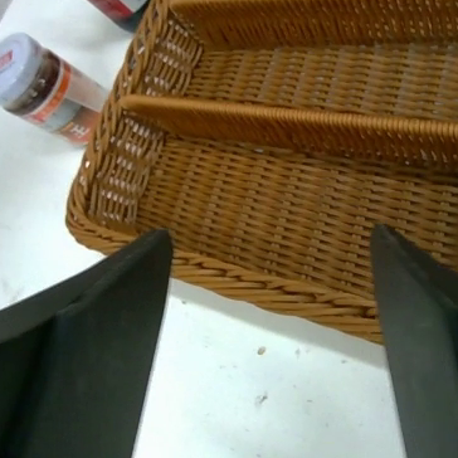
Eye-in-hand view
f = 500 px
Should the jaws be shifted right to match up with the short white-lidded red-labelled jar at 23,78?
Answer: No.
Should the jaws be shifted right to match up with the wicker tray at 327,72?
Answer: Yes.
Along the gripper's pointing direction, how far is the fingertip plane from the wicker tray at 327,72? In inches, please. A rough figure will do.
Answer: 8 in.
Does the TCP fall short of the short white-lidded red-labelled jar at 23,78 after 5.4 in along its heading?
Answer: Yes.
